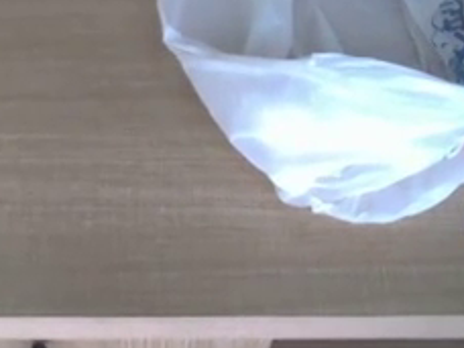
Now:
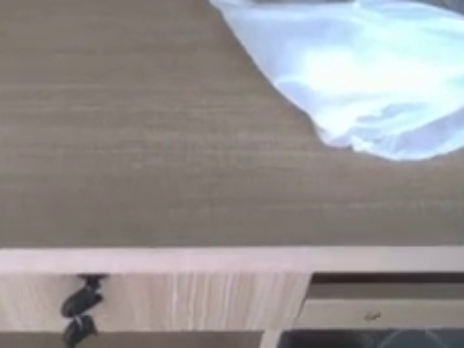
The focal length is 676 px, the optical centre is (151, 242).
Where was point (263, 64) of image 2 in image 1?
[220, 117]
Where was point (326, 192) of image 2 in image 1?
[285, 254]
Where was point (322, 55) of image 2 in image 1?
[279, 113]
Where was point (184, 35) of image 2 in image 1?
[143, 80]
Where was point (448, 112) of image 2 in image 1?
[413, 173]
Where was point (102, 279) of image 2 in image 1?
[50, 344]
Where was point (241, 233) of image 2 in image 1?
[192, 300]
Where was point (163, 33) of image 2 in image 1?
[122, 78]
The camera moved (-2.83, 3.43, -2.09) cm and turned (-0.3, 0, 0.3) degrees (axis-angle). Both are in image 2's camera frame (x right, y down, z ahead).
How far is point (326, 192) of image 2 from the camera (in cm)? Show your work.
Same point in image 1: (285, 254)
Lens distortion: small
Without the rotation = (285, 254) rotated by (0.3, 0, -0.3) degrees = (285, 250)
Parallax in y = 250 - 192 = 58 px
Pixels from centre = 250 - 242 = 8 px
Depth = (focal length * move down - pixels from centre * move ahead) / parallax = (676 * 3.43 - 8 * (-2.09)) / 58 = (2318.68 - (-16.72)) / 58 = 2335.4 / 58 = 40.3 cm
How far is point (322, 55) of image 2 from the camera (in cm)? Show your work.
Same point in image 1: (279, 113)
Lens distortion: small
Without the rotation = (279, 113) rotated by (0.3, 0, -0.3) degrees = (278, 109)
Parallax in y = 109 - 55 = 54 px
Pixels from centre = 109 - 242 = -133 px
Depth = (focal length * move down - pixels from centre * move ahead) / parallax = (676 * 3.43 - (-133) * (-2.09)) / 54 = (2318.68 - 277.97) / 54 = 2040.71 / 54 = 37.8 cm
